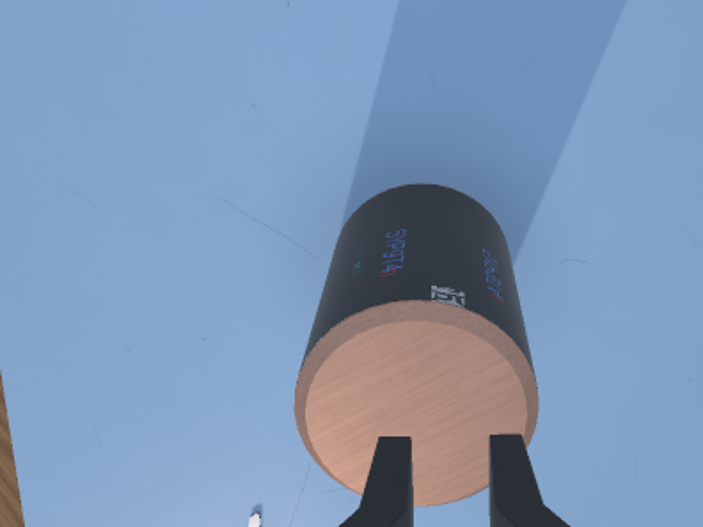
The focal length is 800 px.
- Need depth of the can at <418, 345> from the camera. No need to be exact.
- 0.23 m
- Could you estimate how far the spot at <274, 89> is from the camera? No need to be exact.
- 0.32 m
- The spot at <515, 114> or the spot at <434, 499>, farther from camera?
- the spot at <515, 114>
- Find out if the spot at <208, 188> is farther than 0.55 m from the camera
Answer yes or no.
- no
